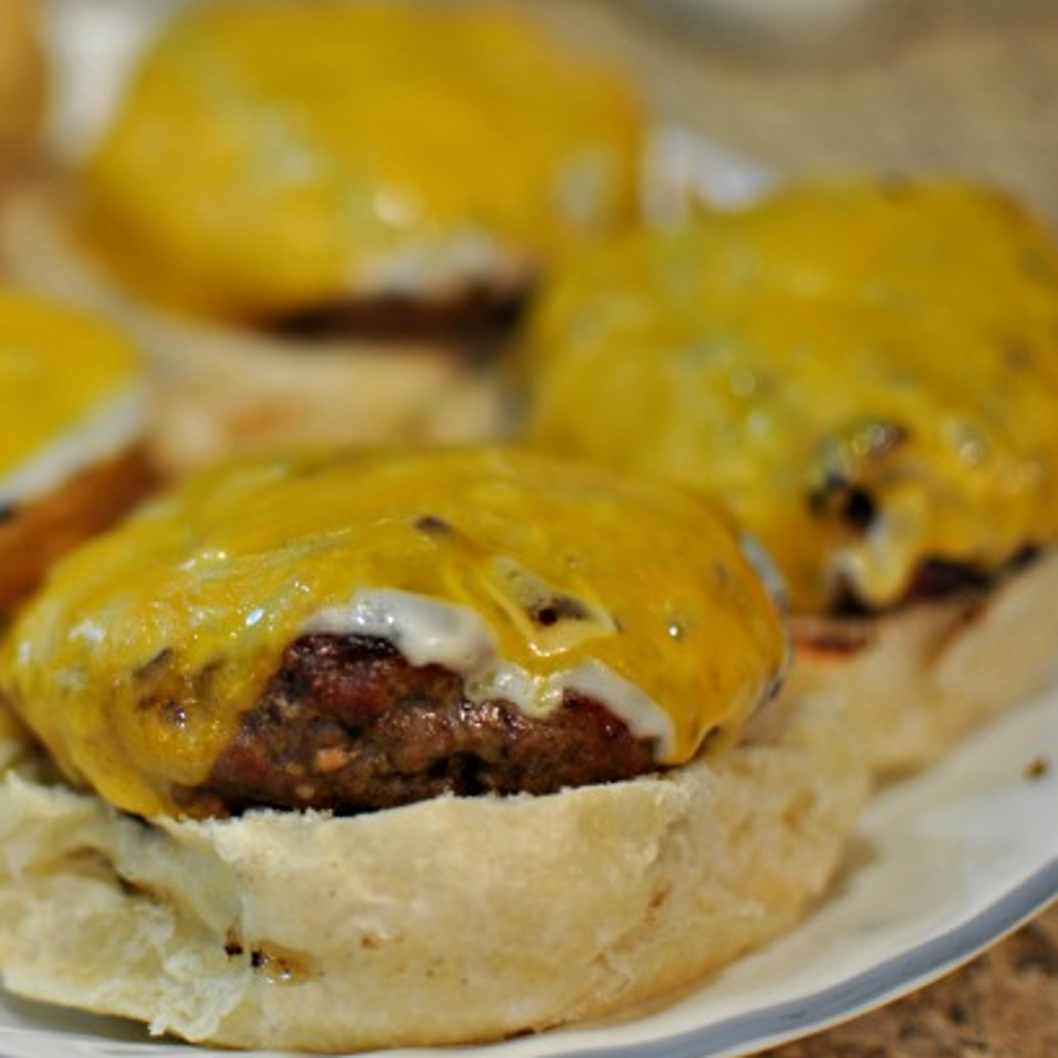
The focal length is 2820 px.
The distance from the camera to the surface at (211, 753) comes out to 31.3 centimeters.
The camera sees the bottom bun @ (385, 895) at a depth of 30.8 centimeters.
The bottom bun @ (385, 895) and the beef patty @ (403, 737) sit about 1.7 centimeters from each other.
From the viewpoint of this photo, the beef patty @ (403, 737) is 31.1 centimeters away.
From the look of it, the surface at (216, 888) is 31.6 centimeters from the camera.
